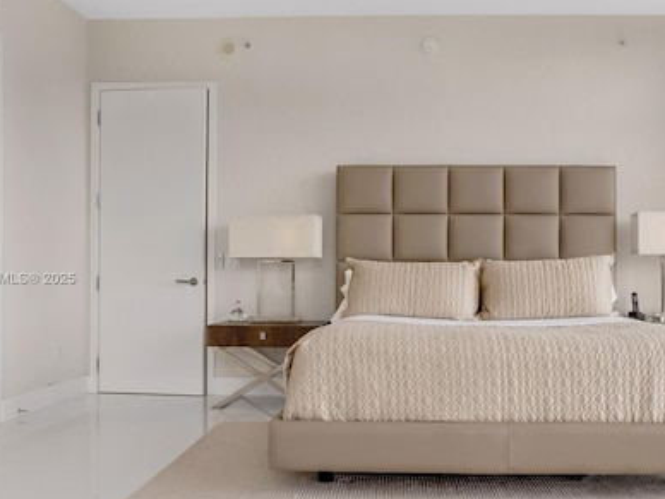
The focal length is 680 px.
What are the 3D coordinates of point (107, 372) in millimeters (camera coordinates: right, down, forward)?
(-1717, 955, 5389)

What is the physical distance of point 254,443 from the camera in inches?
145

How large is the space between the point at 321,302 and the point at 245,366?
2.36 ft

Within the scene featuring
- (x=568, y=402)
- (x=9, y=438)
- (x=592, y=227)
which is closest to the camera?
(x=568, y=402)

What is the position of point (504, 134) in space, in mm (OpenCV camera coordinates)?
(1292, -858, 5000)

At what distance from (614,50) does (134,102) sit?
3654mm

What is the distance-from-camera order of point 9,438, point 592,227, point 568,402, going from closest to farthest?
point 568,402 → point 9,438 → point 592,227

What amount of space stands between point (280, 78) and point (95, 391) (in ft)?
9.18

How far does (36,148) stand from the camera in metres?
4.88

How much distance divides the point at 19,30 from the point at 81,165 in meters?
1.08

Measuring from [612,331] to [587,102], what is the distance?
260cm

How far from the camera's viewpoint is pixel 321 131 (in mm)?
5220

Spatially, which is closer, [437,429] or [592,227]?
[437,429]

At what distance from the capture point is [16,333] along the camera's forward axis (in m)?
4.63

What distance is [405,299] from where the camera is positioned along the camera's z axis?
4.25 metres

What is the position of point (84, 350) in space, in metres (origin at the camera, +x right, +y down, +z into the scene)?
(-1.90, 0.79, 5.44)

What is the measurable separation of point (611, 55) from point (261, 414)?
11.9 ft

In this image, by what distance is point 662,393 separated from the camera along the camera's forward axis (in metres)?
2.57

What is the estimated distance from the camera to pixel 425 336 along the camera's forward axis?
2.84 meters

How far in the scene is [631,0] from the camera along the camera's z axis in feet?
15.4

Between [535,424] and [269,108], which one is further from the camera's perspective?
[269,108]

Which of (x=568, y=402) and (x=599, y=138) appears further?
(x=599, y=138)

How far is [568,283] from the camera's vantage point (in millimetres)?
4095
